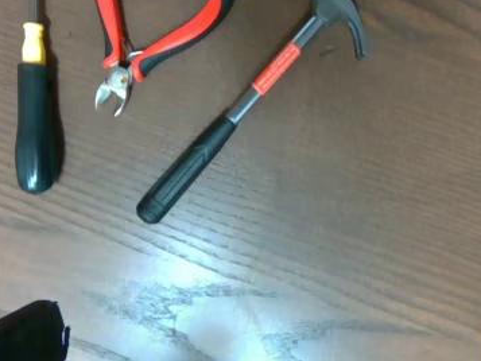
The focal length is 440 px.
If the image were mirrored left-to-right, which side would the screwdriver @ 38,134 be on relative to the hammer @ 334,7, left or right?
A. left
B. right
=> B. right
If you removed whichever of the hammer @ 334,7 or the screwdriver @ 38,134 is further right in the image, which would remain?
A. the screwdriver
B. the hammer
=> A. the screwdriver
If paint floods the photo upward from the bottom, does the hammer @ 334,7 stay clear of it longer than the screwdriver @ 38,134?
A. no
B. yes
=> B. yes
